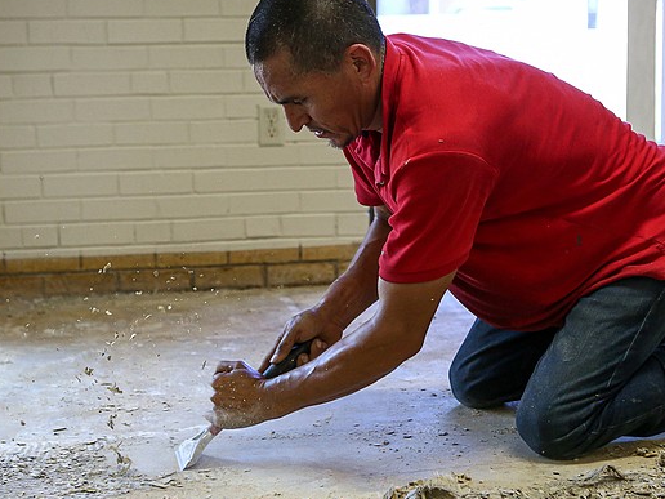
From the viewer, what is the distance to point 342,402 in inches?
117

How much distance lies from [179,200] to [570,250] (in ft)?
8.09

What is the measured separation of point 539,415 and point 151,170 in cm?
258

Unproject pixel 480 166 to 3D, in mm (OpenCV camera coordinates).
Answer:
(290, -162, 2156)

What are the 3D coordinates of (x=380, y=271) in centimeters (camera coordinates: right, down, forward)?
(10, 4, 220)

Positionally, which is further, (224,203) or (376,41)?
(224,203)

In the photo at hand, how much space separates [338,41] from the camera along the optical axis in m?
2.13

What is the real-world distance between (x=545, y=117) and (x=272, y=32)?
631 millimetres

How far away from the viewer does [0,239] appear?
4543 mm

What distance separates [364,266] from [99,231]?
2174 mm

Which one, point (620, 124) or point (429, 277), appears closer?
point (429, 277)

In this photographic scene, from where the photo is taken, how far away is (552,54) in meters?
4.83

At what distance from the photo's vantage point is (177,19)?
4.51 m

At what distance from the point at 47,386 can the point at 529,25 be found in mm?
2693

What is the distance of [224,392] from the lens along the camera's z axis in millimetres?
2314

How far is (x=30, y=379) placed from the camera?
3.34 meters

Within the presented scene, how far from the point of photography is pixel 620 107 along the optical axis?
4.82m

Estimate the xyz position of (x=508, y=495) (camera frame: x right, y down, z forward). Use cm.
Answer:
(36, 51, 226)

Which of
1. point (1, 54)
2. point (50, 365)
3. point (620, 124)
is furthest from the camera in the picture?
point (1, 54)

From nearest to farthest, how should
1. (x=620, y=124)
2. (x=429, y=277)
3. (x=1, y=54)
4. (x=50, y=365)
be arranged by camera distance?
1. (x=429, y=277)
2. (x=620, y=124)
3. (x=50, y=365)
4. (x=1, y=54)

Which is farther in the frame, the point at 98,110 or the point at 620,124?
the point at 98,110

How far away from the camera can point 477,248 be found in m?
2.43

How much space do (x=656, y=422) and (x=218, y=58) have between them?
2653 millimetres
